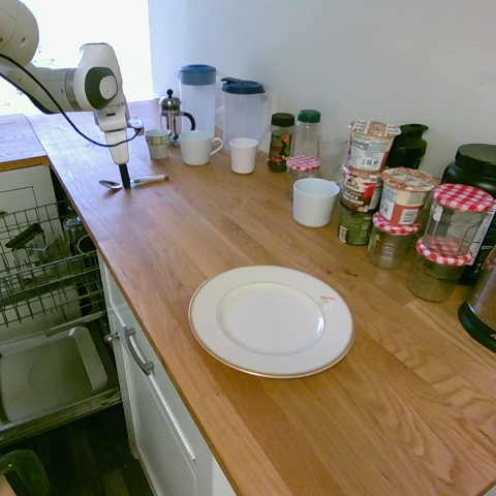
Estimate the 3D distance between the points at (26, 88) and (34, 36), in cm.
19.3
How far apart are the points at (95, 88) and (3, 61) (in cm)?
20.8
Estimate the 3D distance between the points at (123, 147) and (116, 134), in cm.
3.2
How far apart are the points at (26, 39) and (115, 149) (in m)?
0.325
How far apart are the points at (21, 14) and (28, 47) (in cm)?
4.6
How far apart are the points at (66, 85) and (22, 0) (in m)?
0.210
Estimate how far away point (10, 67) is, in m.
0.671
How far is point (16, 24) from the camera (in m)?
0.595
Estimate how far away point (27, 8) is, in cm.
62.0
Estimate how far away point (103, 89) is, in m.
0.840
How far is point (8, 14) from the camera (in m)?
0.580
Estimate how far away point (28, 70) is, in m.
0.794
